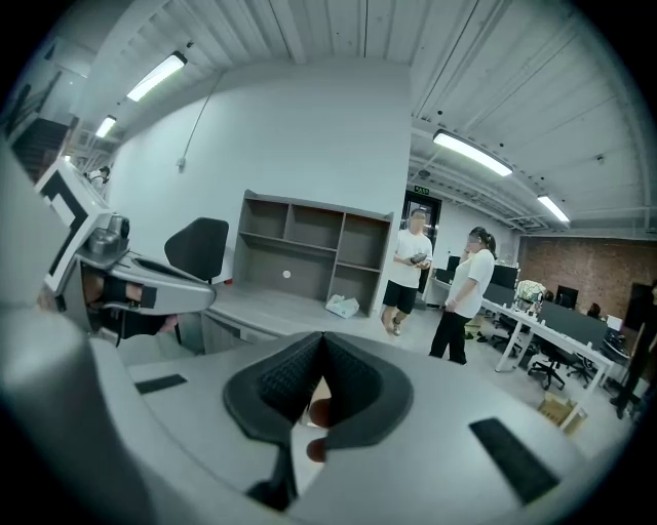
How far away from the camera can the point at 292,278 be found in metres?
0.99

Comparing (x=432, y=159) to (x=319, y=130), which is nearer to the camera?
(x=319, y=130)

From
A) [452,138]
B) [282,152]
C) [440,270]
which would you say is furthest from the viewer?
[440,270]

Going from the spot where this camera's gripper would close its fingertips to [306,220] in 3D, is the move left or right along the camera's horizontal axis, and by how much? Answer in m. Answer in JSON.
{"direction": "left", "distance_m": 0.123}

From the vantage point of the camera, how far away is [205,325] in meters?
0.65

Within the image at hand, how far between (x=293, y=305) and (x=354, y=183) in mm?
808

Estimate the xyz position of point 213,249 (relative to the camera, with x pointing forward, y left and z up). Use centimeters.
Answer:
(84.3, 71.8, 5.5)

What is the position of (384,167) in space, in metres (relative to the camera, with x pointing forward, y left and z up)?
(0.861, -0.360, 0.574)

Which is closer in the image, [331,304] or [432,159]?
[331,304]

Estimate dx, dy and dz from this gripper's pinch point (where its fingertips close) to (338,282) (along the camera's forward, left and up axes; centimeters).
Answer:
(85.9, -7.6, -9.9)

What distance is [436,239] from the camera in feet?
10.84

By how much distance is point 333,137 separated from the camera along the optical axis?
2.853 ft

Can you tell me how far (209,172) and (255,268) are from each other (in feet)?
2.93

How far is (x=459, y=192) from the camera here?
2.89 m

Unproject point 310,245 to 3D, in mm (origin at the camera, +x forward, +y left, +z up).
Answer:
(831, 91, 70)

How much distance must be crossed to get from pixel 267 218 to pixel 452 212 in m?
4.28

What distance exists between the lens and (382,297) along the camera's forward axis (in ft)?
3.10

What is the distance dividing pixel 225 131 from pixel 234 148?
0.826 ft

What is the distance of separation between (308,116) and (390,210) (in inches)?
35.10

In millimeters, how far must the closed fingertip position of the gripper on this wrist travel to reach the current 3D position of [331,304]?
753

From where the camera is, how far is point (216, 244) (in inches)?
33.82

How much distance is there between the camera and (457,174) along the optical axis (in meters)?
2.07

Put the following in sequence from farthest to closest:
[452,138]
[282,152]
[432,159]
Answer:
[432,159]
[452,138]
[282,152]

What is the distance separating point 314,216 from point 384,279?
22.93 inches

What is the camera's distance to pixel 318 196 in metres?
0.92

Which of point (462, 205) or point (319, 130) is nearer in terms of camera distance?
point (319, 130)

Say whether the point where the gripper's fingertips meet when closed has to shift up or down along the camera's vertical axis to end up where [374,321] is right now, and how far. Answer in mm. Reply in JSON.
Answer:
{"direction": "down", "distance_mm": 294}
